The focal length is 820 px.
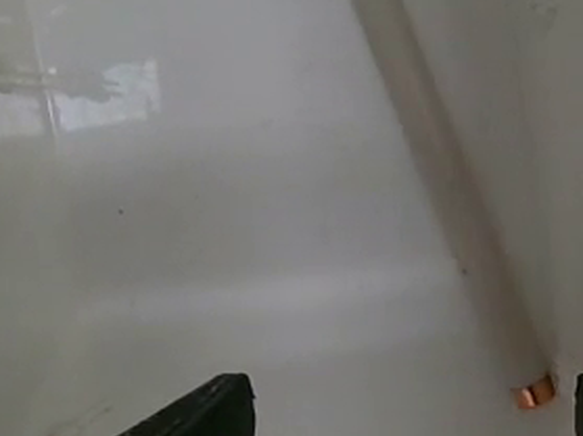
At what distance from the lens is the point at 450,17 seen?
0.665 ft

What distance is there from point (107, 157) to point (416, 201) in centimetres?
7.9

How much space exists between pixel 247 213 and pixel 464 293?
6.0 centimetres

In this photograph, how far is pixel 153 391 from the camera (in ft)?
0.74

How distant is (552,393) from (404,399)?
4.0 centimetres

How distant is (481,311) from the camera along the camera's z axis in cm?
20.8

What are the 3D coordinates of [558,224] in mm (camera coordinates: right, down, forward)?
(66, 1, 195)

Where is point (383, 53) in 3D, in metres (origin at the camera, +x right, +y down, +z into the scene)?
(0.023, -0.041, 0.206)

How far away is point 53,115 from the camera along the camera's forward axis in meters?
0.22

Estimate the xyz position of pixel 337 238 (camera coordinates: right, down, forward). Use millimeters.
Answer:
(12, 5, 213)

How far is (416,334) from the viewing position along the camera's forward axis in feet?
0.69

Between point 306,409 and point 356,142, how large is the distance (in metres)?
0.07

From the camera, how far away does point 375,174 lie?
210 millimetres

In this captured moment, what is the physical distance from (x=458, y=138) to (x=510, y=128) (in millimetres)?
13

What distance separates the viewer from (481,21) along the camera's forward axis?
201 millimetres

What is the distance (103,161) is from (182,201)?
2.2 centimetres

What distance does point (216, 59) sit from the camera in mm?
214

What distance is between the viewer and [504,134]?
0.20 m
